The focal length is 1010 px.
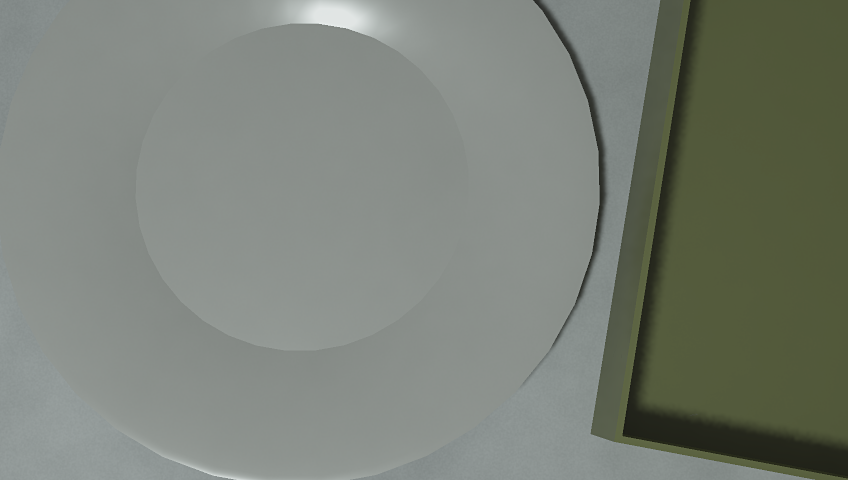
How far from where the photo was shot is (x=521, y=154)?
1.115 ft

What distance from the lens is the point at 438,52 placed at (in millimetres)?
348

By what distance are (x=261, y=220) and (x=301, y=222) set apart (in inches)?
0.54

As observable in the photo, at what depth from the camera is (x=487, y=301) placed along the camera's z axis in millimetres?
333

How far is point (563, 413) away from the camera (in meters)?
0.339

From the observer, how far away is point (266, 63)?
13.80 inches

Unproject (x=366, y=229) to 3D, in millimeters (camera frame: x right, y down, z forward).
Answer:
(-20, -4, 343)

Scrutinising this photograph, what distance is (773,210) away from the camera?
34.5 centimetres

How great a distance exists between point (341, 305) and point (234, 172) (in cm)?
5.9

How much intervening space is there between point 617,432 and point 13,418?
0.199m

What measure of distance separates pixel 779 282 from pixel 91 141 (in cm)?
23.8

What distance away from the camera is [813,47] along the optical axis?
0.353 metres

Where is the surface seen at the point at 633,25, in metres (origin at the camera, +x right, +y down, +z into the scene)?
(0.074, -0.076, 0.357)

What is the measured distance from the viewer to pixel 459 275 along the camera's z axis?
0.339m

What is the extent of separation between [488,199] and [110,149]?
13.0 centimetres

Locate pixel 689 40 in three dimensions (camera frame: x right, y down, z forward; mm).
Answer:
(93, -70, 353)

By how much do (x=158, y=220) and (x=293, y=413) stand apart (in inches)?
3.18

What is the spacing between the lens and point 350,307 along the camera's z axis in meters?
0.339
